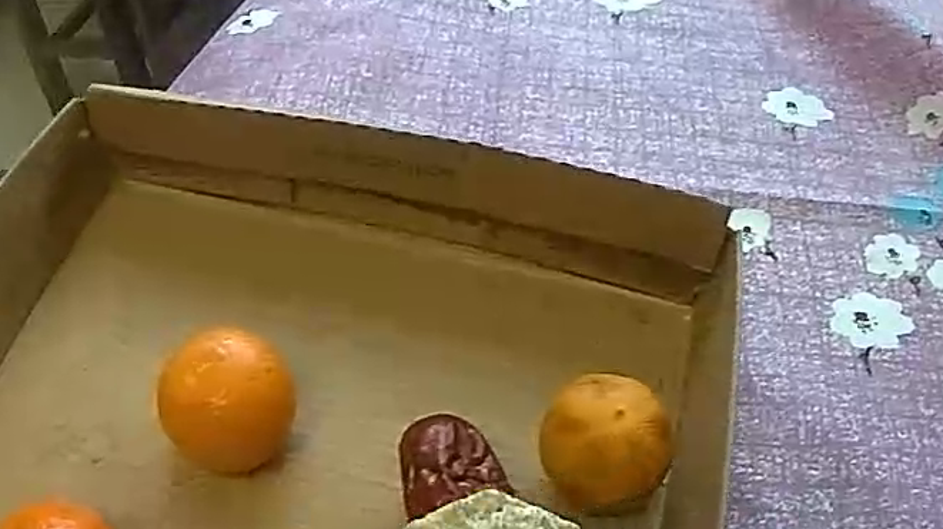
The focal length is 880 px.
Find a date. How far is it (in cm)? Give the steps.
Pixel: (447, 459)
Opposite edges: (400, 473), (491, 447)
Span in pixels = √((491 - 400)² + (473 - 447)²) = 95 px
Physical span ≈ 2.2 cm
Distance = focal length · physical span / span in pixels = 880 · 2.2 / 95 = 20.4 cm
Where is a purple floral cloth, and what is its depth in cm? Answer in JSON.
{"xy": [819, 9], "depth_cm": 33.0}
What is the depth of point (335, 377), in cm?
23.7
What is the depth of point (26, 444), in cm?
21.9
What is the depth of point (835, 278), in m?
0.266
